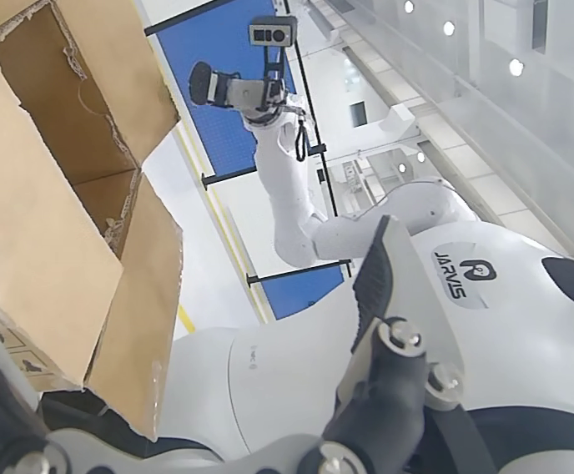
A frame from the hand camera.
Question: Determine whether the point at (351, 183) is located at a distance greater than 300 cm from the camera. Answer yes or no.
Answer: Yes

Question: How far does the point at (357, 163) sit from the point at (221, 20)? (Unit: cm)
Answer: Approximately 428.6 cm

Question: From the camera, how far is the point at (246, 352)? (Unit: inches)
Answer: Approximately 23.6 in

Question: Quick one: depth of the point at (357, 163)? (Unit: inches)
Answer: Approximately 267.1 in

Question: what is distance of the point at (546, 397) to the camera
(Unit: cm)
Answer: Approximately 41.0 cm

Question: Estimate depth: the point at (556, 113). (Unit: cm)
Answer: Approximately 528.0 cm

